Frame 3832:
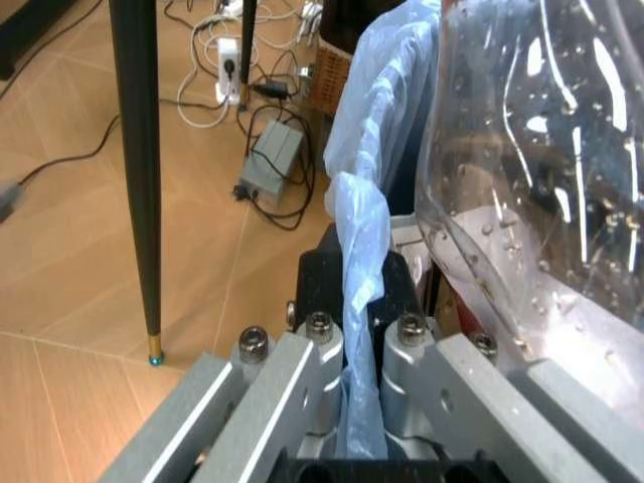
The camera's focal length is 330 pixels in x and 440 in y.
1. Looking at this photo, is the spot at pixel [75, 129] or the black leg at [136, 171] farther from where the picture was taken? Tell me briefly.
It would be the spot at pixel [75, 129].
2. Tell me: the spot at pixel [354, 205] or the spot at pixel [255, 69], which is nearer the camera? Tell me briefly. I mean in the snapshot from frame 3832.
Pretty sure it's the spot at pixel [354, 205].
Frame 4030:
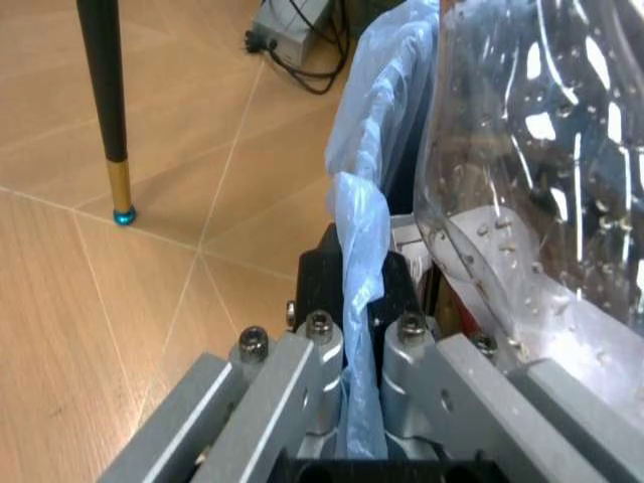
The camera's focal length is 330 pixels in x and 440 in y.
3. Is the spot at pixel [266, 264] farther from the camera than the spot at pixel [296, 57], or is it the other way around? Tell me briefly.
My answer is the spot at pixel [296, 57].
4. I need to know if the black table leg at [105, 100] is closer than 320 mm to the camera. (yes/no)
no
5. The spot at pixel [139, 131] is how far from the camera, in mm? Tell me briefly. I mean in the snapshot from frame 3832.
417 mm, roughly.
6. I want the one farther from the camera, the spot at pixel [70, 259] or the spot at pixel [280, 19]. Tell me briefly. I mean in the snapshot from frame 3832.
The spot at pixel [280, 19] is more distant.
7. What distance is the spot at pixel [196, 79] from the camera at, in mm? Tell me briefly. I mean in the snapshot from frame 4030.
Somewhere near 702 mm.
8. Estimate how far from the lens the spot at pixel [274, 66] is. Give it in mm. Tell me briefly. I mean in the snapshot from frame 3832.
That's 1399 mm.
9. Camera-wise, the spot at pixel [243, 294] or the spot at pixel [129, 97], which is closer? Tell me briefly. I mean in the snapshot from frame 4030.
That would be the spot at pixel [243, 294].
